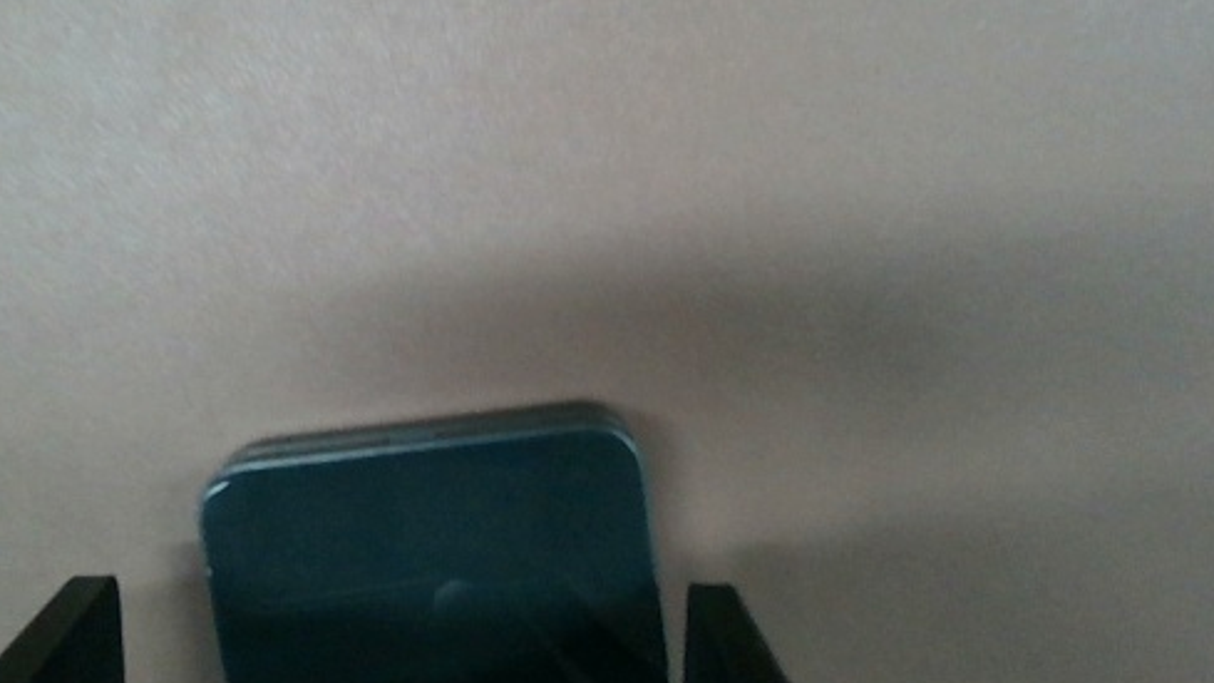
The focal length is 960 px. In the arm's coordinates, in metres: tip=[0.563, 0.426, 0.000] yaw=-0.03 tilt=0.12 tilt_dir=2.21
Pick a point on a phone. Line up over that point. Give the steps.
Phone: pixel (433, 589)
Going straight down, the gripper lands at: (412, 606)
Error right in the image ≈ 0.005 m
Error up in the image ≈ 0.005 m
Image right, in the arm's axes = (cos(yaw), sin(yaw)) = (cos(-0.03), sin(-0.03)) = (1.000, -0.030)
Image up, in the arm's axes = (-sin(yaw), cos(yaw)) = (0.030, 1.000)
Move = error right · image right + error up · image up = 0.005 · (1.000, -0.030) + 0.005 · (0.030, 1.000) = (0.005, 0.005) m
New position = tip + move = (0.563, 0.426) + (0.005, 0.005) = (0.568, 0.431) m
Distance to move = √(0.005² + 0.005²) = 0.007 m
Lined up before the move (within 0.02 m)? 0.007 < 0.02, so yes
